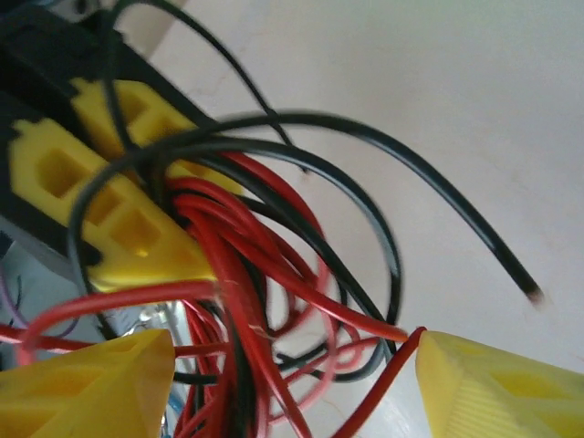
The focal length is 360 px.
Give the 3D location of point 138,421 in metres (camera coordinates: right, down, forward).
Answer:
(-0.031, 0.041, 0.072)

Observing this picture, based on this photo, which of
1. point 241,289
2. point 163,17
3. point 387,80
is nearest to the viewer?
point 241,289

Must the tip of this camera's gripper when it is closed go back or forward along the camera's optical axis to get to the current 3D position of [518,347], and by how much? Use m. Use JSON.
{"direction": "forward", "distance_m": 0.109}

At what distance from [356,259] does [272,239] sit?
0.192 meters

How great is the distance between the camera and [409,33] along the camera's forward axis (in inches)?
11.72

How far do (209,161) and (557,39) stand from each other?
25.8 cm

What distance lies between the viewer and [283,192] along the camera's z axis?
0.096 metres

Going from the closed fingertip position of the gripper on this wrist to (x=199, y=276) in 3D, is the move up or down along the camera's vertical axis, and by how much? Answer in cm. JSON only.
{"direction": "up", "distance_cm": 1.8}

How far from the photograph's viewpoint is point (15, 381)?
2.55 inches

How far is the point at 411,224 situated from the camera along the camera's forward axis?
10.14 inches

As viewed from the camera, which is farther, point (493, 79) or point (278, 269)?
point (493, 79)

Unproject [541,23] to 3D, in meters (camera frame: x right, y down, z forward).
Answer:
(0.169, -0.132, 0.239)

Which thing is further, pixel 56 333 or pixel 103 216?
pixel 56 333

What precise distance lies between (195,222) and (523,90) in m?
0.243

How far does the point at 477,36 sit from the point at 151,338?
296mm

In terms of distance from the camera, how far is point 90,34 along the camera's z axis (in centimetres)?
10.4

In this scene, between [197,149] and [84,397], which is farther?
[197,149]

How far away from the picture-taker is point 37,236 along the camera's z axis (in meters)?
0.083

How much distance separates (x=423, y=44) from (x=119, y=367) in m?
0.310

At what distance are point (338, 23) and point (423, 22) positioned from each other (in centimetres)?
9.0

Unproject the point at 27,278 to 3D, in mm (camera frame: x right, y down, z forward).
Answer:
(-390, 89, 528)

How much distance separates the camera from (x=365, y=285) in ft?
0.872

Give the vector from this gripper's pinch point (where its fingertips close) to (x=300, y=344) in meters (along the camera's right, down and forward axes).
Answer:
(0.007, 0.067, 0.192)

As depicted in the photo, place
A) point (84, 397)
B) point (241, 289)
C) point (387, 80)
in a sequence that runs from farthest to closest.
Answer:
1. point (387, 80)
2. point (241, 289)
3. point (84, 397)

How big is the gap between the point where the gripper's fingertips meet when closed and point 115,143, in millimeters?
75

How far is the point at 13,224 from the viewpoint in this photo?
0.267 feet

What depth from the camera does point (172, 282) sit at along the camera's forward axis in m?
0.090
